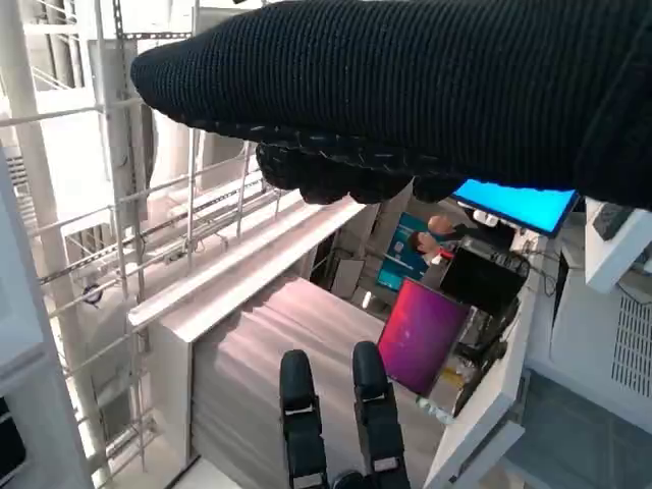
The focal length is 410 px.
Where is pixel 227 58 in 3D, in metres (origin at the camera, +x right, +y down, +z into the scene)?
(-0.018, -0.034, 0.075)

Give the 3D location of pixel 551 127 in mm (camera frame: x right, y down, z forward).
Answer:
(31, -16, 56)

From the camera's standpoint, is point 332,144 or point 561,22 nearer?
point 561,22

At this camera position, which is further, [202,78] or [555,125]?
[202,78]

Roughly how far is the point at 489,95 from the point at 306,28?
0.032m

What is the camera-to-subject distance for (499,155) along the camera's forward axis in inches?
2.39

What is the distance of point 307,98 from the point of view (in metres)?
0.070

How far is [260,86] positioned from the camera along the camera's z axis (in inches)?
2.89

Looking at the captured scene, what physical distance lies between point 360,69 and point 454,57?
1.4cm

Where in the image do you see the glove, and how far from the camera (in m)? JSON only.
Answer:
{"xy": [408, 92], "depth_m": 0.063}

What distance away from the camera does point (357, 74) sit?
6.5cm

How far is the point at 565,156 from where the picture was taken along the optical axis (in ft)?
0.185

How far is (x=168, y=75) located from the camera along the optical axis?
82 mm

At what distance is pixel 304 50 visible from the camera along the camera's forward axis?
6.8 cm

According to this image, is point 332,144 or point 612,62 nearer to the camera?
point 612,62

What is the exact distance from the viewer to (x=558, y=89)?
5.4 centimetres
